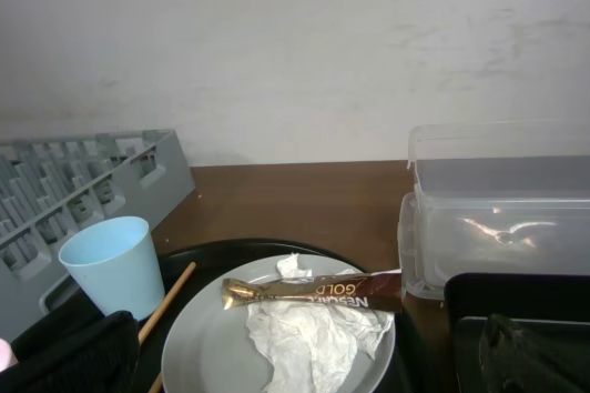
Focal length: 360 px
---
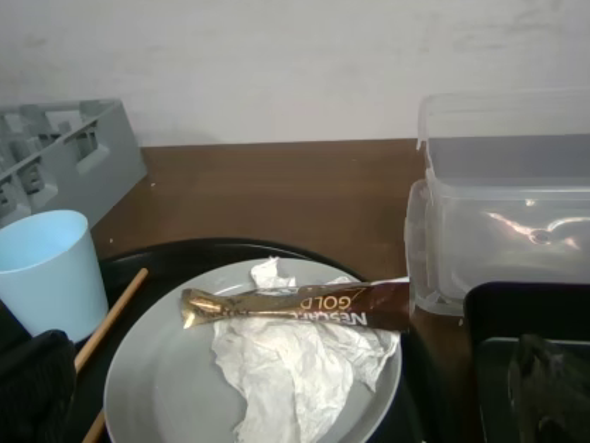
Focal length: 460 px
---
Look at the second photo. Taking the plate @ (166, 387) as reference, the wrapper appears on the right side in the photo.
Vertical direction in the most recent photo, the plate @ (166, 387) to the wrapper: up.
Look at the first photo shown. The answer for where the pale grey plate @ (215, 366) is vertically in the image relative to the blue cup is down.
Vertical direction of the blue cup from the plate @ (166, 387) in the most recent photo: up
